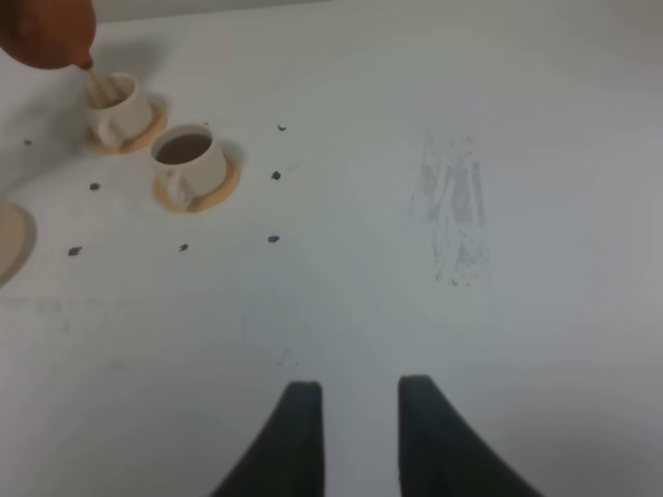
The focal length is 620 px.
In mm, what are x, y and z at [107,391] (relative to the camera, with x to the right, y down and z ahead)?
(-147, 92, 416)

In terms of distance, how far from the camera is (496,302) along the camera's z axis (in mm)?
427

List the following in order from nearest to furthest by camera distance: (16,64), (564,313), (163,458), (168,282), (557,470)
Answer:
(557,470) → (163,458) → (564,313) → (168,282) → (16,64)

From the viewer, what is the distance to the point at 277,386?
406 millimetres

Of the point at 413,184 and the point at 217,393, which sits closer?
the point at 217,393

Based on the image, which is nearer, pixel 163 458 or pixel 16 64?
pixel 163 458

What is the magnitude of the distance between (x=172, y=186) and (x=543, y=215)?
0.286 meters

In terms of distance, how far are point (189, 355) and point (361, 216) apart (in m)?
0.169

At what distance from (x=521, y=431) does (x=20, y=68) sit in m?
0.636

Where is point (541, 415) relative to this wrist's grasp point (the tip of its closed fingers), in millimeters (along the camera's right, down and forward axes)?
(121, 66, 254)

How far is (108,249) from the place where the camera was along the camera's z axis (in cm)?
50.3

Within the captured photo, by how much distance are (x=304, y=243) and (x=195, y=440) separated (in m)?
0.167

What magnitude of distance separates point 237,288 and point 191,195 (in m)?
0.097

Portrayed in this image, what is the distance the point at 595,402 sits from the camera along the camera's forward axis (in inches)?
4.41

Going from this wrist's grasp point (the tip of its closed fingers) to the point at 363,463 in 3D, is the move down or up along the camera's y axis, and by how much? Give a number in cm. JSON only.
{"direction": "down", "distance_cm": 9.3}

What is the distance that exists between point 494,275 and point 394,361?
0.099 m

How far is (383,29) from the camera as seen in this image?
66.1 cm

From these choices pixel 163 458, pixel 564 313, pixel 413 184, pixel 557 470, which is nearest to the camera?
pixel 557 470

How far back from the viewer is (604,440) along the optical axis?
0.356ft

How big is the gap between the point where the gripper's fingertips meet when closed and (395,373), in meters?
0.289

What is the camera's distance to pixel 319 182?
0.524 metres

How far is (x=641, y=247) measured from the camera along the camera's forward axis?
0.442m

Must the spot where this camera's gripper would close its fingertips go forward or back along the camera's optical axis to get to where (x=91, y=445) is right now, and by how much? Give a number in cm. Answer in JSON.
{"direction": "back", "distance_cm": 2.2}

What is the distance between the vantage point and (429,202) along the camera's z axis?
49.5cm

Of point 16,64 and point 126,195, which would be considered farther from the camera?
point 16,64

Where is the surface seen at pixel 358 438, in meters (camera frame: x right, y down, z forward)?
(0.018, 0.112, 0.377)

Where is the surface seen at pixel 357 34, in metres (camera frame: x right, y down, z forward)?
(0.030, -0.229, 0.661)
